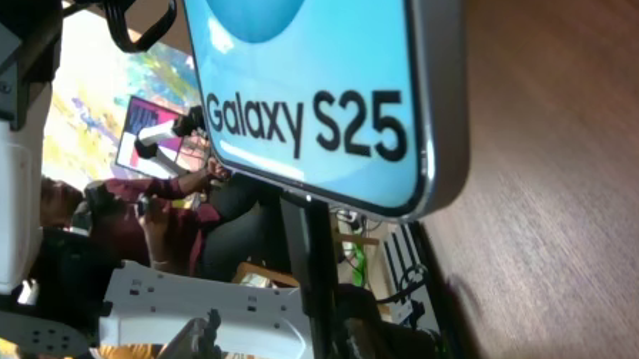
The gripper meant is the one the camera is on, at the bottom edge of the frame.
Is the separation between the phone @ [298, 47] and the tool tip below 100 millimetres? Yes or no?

Yes

